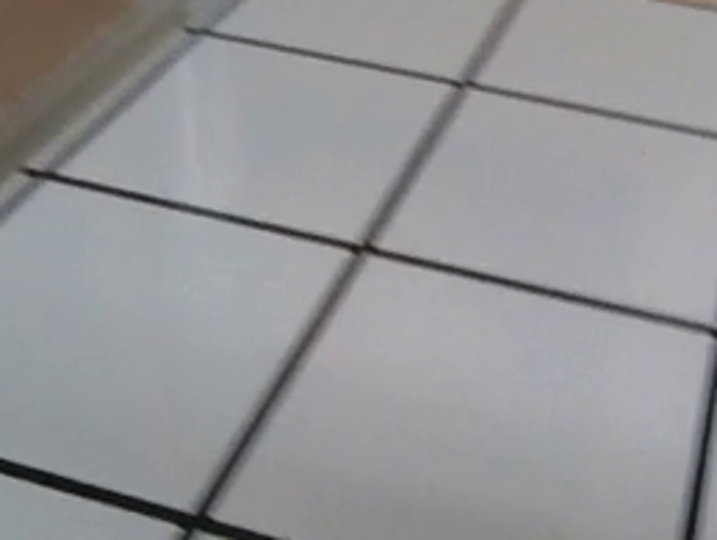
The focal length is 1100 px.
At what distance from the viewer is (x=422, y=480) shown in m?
0.240

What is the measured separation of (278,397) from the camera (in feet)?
0.860

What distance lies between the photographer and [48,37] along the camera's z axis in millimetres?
456

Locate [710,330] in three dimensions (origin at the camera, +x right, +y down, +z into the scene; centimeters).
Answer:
(9.3, 1.6, 28.0)

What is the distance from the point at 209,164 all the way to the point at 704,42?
0.197 metres

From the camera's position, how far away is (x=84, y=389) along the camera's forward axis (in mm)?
263

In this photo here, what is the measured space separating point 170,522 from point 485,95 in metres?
0.200

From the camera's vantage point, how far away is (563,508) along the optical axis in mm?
232

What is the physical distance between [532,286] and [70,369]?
0.119 meters

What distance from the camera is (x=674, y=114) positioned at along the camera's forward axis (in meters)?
0.366

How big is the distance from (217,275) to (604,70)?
172mm

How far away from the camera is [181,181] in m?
0.333

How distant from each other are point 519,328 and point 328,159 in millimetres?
95

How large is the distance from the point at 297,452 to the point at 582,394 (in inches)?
2.75

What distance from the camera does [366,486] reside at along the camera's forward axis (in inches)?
9.38

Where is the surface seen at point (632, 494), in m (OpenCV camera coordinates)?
(0.061, 0.050, 0.235)

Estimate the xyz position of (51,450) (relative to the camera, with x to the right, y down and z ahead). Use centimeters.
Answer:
(-6.7, 4.0, 24.8)

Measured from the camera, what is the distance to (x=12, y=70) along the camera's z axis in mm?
437

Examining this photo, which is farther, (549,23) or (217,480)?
(549,23)
